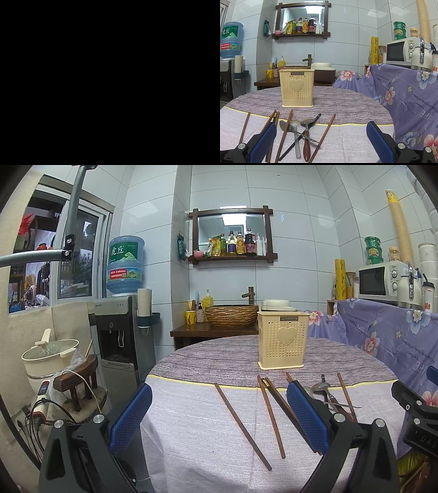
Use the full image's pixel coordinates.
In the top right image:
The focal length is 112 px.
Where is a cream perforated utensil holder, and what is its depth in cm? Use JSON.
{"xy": [297, 88], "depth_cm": 44.4}
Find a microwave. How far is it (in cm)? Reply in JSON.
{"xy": [400, 50], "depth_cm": 78.5}
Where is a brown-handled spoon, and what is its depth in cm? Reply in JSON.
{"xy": [306, 143], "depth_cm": 23.5}
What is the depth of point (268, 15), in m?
1.075
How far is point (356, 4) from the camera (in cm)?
122.6
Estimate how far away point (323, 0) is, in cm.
121.8
